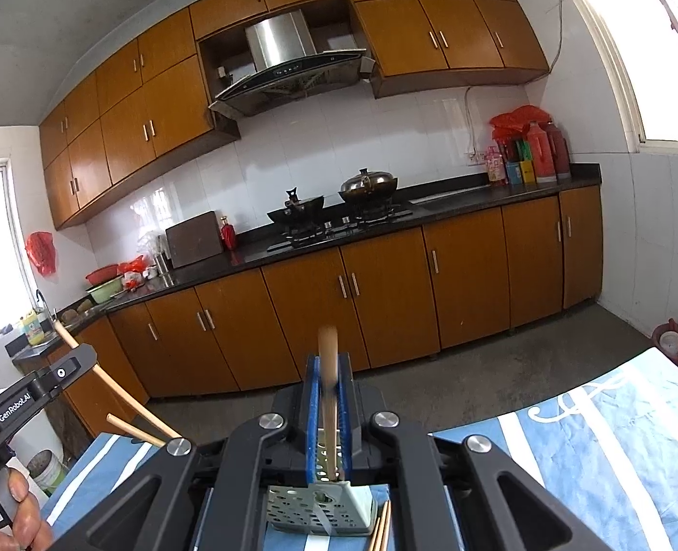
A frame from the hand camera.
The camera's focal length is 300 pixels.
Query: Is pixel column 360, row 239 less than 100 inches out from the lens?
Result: yes
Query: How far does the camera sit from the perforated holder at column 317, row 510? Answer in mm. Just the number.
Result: 228
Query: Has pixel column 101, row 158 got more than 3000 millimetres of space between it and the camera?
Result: no
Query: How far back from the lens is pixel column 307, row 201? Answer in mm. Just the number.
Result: 1416
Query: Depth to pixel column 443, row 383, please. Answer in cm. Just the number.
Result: 128.5
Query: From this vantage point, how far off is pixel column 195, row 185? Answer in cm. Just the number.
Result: 178.2
